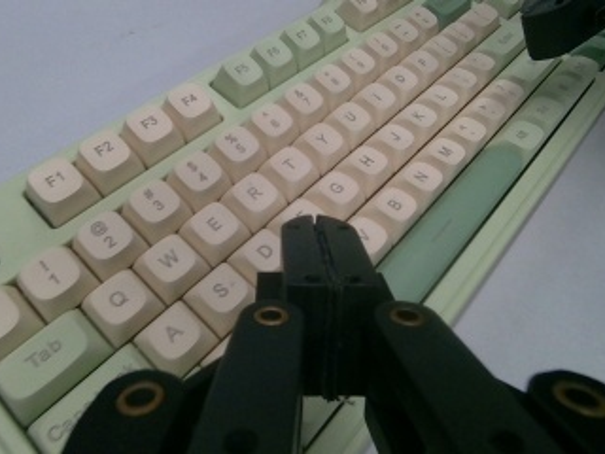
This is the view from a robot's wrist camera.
> Estimate how far from the lens the point at x=314, y=358 is. Answer in a sentence.
That's 7.5 cm.
> Please tell me the depth of the point at x=328, y=345 as seen from the camera. Tell me briefly.
7.6 cm or so.
> The point at x=178, y=76 nearer to the lens than the point at x=367, y=415? Answer yes or no.
no
> In this picture, how far from the camera is the point at x=590, y=241? Tell me briefly.
19.1 cm from the camera.
